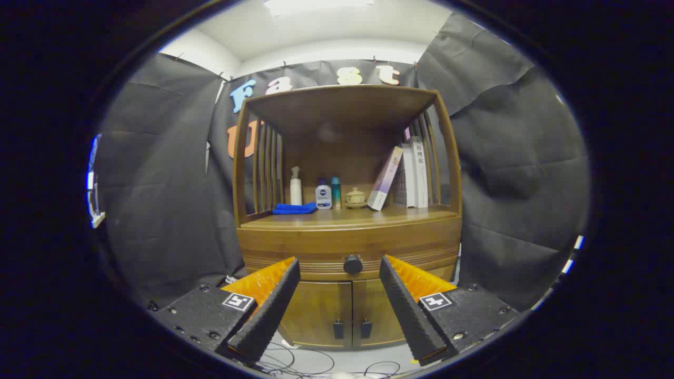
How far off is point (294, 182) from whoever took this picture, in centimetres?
64.8 centimetres
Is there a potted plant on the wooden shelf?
No, there isn't.
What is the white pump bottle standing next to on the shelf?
A blue cloth
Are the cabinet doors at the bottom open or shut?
The cabinet doors at the bottom are shut.
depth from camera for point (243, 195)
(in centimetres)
37.1 centimetres
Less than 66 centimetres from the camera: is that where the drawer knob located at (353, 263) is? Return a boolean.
True
